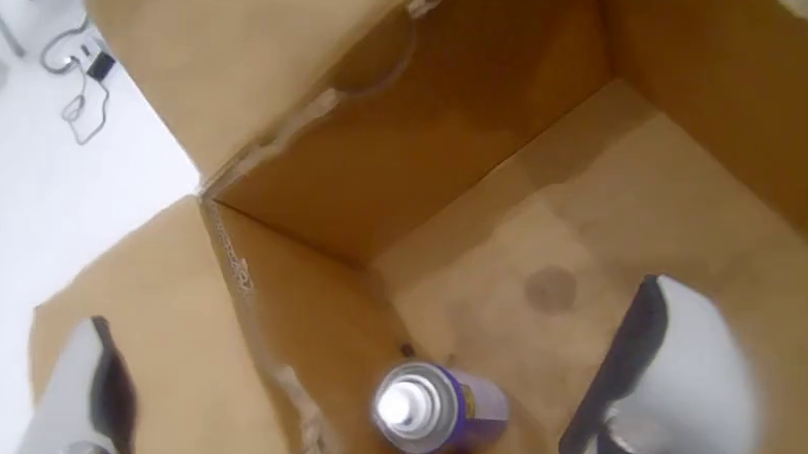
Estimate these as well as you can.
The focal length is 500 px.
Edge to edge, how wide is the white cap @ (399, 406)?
2.6 centimeters

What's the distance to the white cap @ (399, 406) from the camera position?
22.5 centimeters

